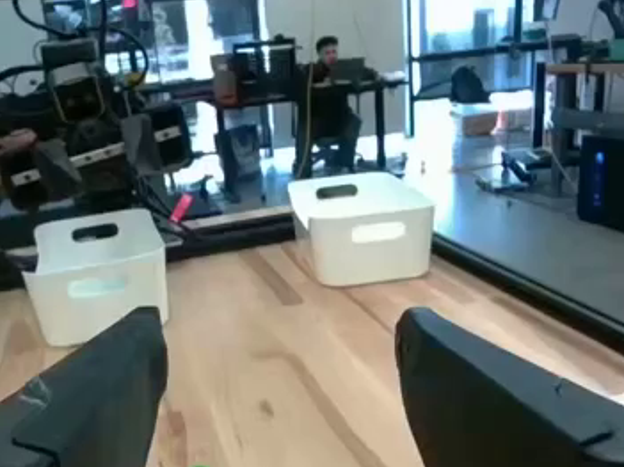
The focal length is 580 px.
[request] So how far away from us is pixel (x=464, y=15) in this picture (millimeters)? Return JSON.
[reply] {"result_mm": 4183}
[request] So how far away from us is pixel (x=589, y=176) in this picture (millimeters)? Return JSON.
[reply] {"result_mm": 3419}
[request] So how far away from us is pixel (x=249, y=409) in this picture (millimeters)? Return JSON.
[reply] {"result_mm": 425}
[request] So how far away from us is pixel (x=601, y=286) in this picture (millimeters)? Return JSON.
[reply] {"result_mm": 2627}
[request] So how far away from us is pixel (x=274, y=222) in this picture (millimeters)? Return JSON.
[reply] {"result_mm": 852}
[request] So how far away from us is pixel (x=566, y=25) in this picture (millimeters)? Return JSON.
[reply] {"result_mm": 3983}
